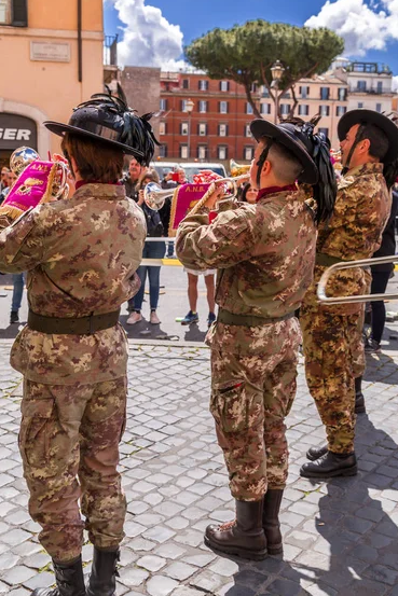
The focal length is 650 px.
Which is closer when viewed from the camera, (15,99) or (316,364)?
(316,364)

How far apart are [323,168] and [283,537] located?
6.55 ft

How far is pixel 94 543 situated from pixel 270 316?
1337 mm

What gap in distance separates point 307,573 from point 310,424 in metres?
2.01

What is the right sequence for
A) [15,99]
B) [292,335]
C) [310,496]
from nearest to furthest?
[292,335] < [310,496] < [15,99]

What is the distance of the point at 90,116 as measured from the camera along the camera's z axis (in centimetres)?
269

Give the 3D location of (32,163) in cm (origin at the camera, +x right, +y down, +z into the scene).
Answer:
(-73, -59, 287)

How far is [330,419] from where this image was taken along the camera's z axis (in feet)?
14.2

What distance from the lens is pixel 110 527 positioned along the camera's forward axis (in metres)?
2.92

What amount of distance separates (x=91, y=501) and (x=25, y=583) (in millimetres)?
599

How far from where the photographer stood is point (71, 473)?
2819 mm

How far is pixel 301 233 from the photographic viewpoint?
10.6 feet

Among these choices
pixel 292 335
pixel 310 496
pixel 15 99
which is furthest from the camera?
pixel 15 99

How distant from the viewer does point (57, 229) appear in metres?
2.61

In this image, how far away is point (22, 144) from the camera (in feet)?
57.0

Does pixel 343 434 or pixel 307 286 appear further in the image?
pixel 343 434

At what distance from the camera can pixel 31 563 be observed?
10.8ft

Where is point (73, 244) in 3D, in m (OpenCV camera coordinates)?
(-0.51, -0.22, 2.65)

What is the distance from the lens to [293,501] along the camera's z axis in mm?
4008

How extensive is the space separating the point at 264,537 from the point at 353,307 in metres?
1.63

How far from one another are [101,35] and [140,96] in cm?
5289

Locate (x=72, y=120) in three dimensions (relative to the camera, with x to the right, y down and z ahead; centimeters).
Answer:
(-53, -75, 273)

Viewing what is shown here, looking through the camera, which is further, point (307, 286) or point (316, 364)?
point (316, 364)
